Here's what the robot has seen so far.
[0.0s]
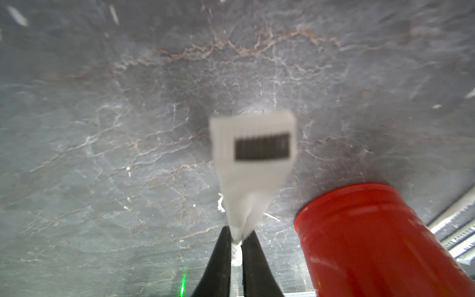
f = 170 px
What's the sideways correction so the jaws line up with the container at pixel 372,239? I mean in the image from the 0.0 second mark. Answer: 0.083 meters to the right.
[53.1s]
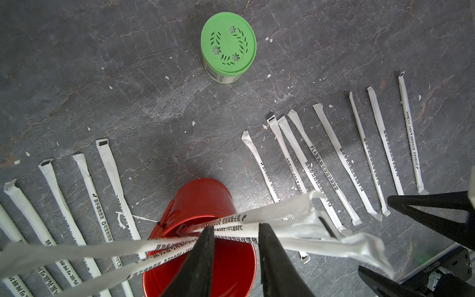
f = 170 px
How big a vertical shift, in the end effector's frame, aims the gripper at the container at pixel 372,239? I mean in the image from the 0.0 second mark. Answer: 0.008 meters down.
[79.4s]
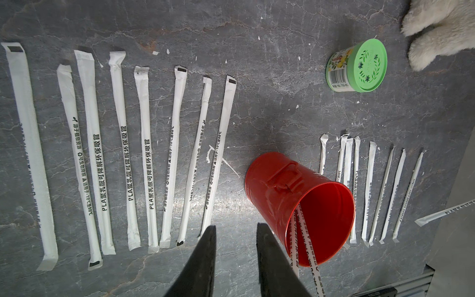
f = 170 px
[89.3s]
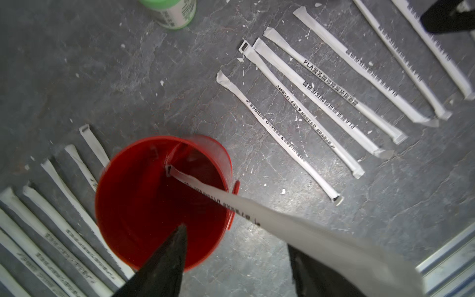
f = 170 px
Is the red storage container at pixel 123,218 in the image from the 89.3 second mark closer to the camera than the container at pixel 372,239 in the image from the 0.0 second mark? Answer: No.
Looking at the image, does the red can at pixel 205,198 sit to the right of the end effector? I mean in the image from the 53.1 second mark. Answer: No.
